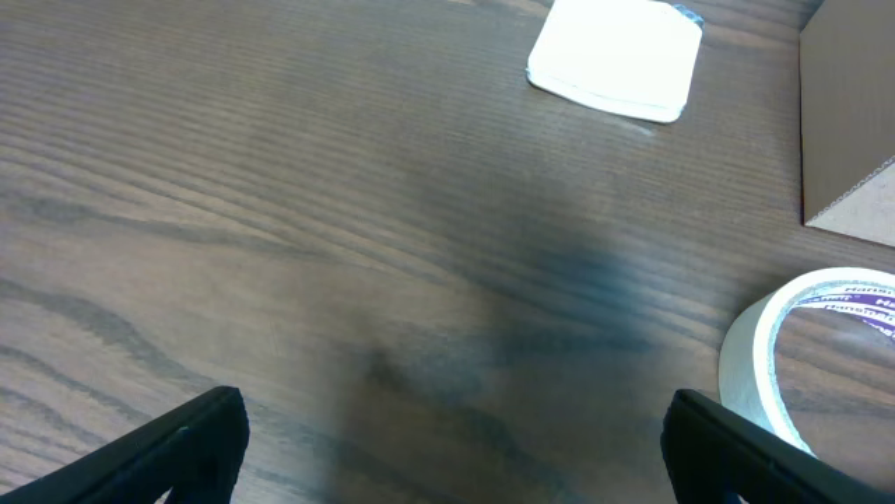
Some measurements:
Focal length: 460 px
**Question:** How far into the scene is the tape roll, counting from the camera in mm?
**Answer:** 170 mm.

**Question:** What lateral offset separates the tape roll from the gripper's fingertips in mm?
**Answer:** Right: 153 mm.

